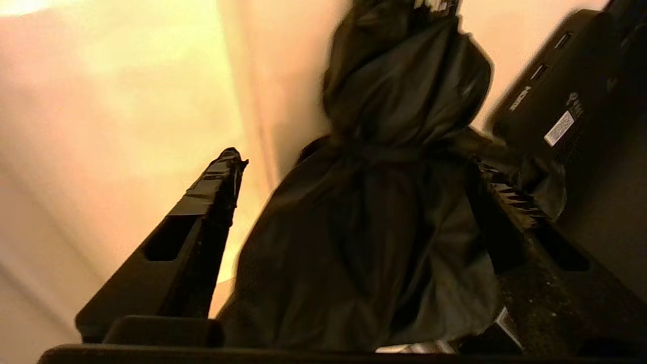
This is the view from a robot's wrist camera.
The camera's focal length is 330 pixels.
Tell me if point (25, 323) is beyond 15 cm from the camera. yep
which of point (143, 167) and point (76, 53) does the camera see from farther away point (143, 167)
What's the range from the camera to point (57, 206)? 28.5 cm
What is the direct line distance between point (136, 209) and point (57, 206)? 6.1 cm
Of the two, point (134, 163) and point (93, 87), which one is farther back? point (134, 163)
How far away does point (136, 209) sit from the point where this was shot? 31.3 cm
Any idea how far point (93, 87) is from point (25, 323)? 20.3 cm
